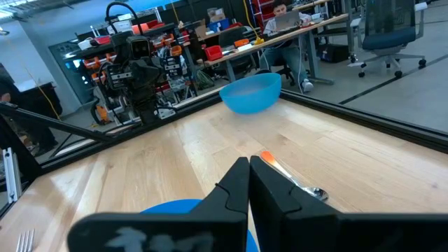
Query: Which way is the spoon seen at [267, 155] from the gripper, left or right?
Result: right
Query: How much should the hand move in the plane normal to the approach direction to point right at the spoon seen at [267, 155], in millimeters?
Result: right: 64, then down: 137
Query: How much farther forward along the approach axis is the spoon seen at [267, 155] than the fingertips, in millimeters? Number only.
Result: 269
